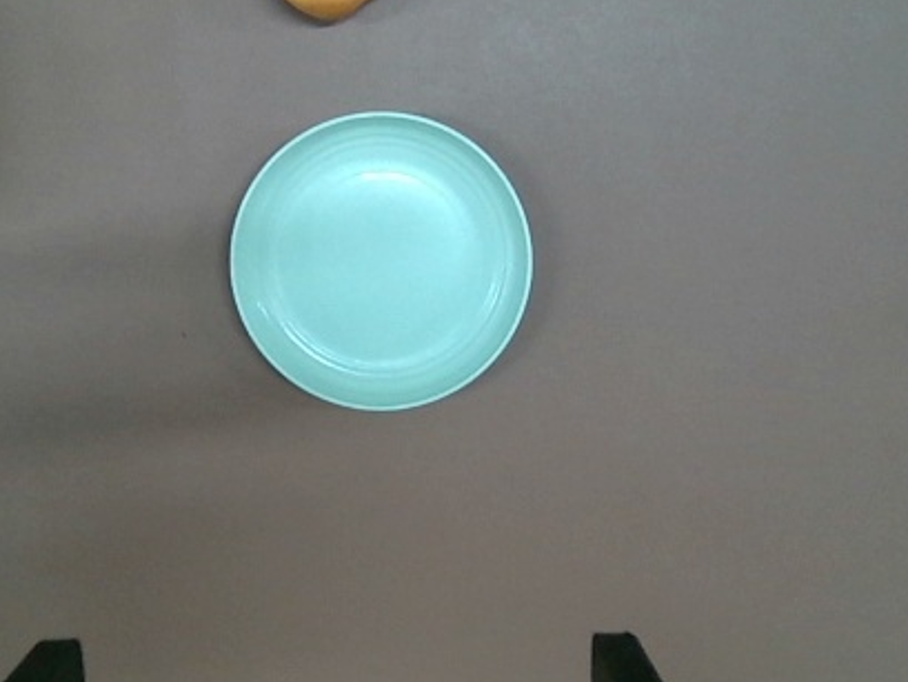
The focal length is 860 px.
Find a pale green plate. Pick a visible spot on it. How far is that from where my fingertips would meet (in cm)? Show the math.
Where the fingertips would meet: pixel (347, 626), depth ≈ 15.5 cm
Pale green plate: pixel (382, 254), depth ≈ 56.3 cm
Forward = object depth - fingertip depth = 56.3 - 15.5 = 40.8 cm
Right of the fingertips ≈ -0.2 cm
Down from the fingertips ≈ -10.4 cm
Distance = sqrt(forward^2 + right^2 + down^2) = sqrt(40.8^2 + (-0.2)^2 + (-10.4)^2) = 42.1 cm
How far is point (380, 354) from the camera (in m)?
0.578
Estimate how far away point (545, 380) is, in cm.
59.6
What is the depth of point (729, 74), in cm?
55.1
